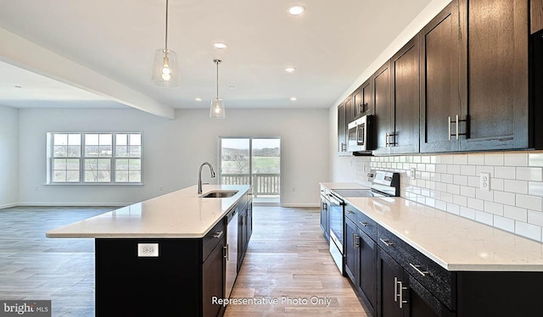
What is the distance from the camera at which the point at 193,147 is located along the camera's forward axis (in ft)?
24.6

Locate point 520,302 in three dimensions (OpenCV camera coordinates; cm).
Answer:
(100, 58, 113)

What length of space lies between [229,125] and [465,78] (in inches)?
252

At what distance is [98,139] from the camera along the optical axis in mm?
7664

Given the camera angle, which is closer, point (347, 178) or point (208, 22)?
point (208, 22)

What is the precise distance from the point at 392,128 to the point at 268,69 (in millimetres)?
2172

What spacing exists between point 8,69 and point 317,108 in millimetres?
6085

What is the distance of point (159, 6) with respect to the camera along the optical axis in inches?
92.0

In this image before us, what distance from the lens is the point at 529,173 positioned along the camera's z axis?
1.44m

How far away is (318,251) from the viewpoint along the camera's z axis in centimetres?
390

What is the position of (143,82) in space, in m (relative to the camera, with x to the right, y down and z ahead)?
(-2.21, -1.31, 4.85)

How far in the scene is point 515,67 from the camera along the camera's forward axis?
114 centimetres

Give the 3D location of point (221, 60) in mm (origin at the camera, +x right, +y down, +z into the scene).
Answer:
(-647, -1277, 3652)

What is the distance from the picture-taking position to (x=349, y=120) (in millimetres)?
4027

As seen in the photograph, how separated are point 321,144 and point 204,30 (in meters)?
5.16

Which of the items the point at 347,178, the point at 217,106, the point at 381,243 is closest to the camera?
the point at 381,243

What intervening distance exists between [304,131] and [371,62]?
380cm

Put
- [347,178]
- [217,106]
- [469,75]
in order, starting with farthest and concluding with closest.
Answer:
[347,178], [217,106], [469,75]

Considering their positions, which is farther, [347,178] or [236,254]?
[347,178]

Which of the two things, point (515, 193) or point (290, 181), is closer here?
point (515, 193)

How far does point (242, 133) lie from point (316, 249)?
14.0ft

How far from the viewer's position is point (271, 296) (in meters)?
2.67

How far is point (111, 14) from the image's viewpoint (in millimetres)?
2494
